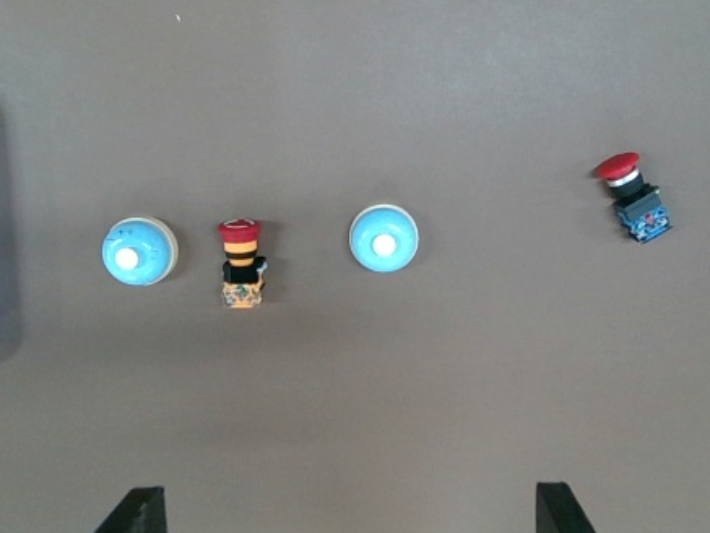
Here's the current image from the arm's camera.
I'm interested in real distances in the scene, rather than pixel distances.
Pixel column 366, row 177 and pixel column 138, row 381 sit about 30.1 cm from each other.
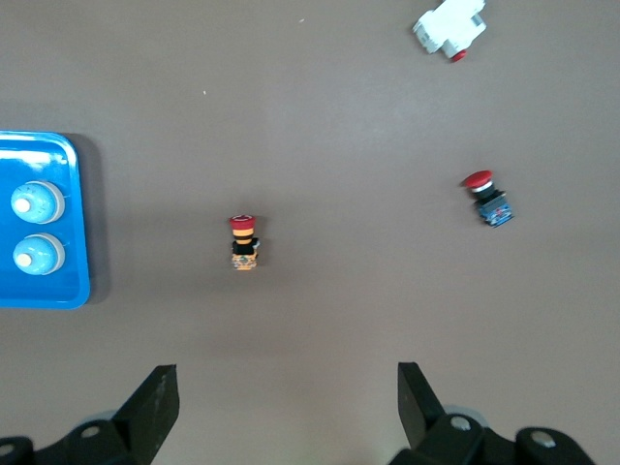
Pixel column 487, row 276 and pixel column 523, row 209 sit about 11.4 cm from each other.
